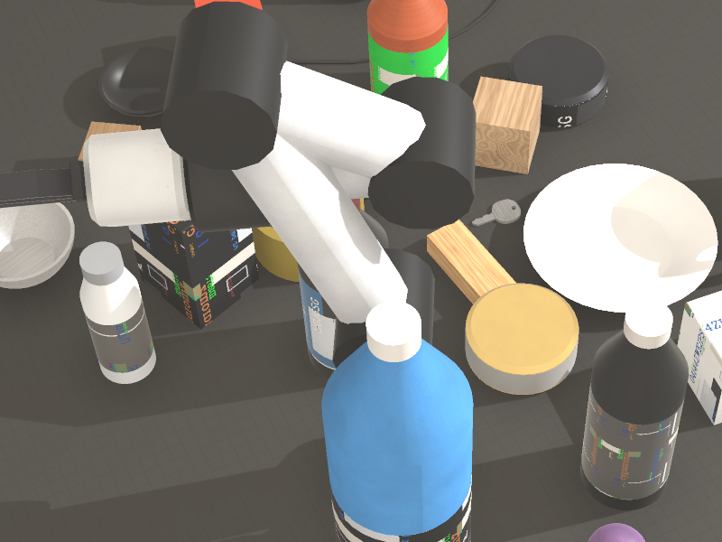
- distance camera to the block at (466, 260): 4.2 ft.
- the can at (521, 339) distance to camera: 4.0 ft.
- depth margin the plate at (620, 237) over pixel (433, 490): 1.2 ft.
- pixel (138, 144) distance from lens: 3.0 ft.
- the block at (466, 260)–the plate at (620, 237) distance: 0.4 ft.
